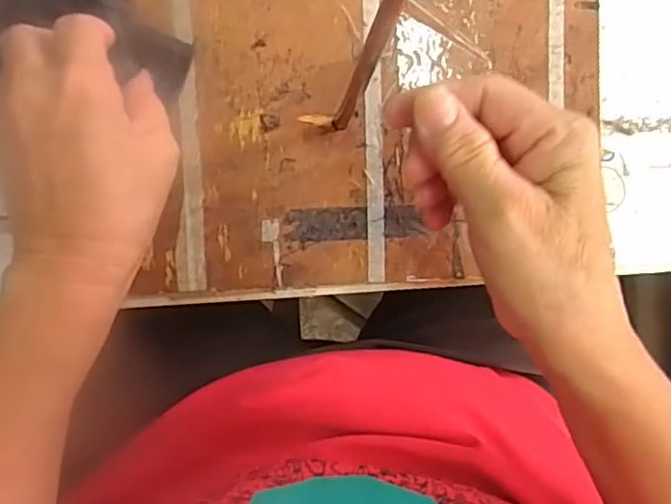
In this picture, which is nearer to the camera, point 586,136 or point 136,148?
point 586,136

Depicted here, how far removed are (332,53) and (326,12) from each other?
2.3 cm

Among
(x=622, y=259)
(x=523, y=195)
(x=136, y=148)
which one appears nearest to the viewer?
(x=523, y=195)

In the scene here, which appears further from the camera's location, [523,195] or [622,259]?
[622,259]

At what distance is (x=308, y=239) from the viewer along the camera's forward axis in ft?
1.159

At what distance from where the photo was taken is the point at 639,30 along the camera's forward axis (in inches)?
14.40

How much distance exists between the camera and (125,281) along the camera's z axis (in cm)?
28.4

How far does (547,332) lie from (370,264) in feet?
0.483

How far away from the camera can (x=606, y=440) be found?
252 mm

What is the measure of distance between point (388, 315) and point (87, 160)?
276 mm

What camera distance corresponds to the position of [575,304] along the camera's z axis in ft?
0.707

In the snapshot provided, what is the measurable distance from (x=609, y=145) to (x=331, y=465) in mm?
246

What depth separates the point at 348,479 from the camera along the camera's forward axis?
284 millimetres

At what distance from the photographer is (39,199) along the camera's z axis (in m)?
0.270

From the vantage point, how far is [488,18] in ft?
1.148

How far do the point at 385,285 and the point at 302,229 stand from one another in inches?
2.23

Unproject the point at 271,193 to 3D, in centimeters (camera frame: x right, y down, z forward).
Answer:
(-3.3, -3.2, 34.9)

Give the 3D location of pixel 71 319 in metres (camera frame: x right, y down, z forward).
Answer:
(-0.107, 0.027, 0.276)

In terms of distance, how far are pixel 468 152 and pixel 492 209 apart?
0.86 inches

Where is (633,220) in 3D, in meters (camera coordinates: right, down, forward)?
(0.183, -0.019, 0.377)

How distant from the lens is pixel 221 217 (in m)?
0.348

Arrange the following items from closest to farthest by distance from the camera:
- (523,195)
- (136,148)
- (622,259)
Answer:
(523,195), (136,148), (622,259)
